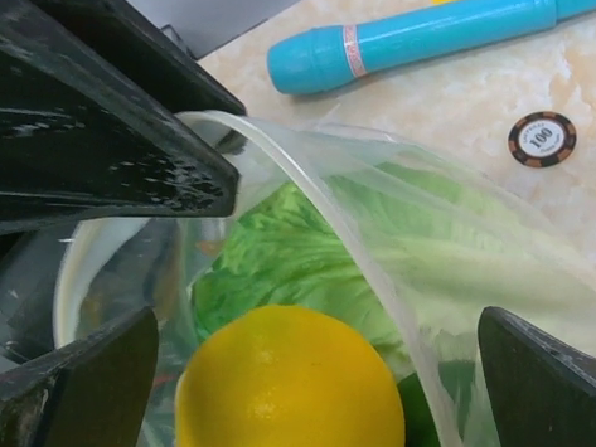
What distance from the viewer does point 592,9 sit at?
0.35 meters

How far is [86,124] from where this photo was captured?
10.2 cm

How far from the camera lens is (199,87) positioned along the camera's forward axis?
5.05 inches

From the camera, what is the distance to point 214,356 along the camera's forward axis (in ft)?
0.46

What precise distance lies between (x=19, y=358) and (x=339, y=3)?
0.36 meters

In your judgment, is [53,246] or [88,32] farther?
[53,246]

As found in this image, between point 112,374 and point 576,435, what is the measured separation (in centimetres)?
9.1

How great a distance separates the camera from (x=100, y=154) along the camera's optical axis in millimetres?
107

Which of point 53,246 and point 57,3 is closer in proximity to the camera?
point 57,3

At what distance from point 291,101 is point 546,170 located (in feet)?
0.67

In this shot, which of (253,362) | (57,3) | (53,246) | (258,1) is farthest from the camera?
(258,1)

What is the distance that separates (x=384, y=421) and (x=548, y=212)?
8.63 inches

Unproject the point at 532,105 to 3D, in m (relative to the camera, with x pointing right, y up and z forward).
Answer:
(0.151, 0.076, 0.344)

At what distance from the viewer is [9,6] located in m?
0.09

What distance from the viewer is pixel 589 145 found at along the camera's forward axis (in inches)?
12.44

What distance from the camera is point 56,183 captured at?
0.366 feet

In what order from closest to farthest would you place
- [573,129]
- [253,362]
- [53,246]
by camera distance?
1. [253,362]
2. [53,246]
3. [573,129]

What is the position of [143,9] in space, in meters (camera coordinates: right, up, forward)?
(-0.145, 0.201, 0.529)

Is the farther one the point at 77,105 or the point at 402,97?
the point at 402,97

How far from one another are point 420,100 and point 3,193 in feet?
1.04

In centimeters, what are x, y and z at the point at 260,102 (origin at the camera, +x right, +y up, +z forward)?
(-3.0, 9.8, 45.0)

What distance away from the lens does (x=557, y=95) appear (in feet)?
1.11

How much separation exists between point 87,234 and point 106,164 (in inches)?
1.22
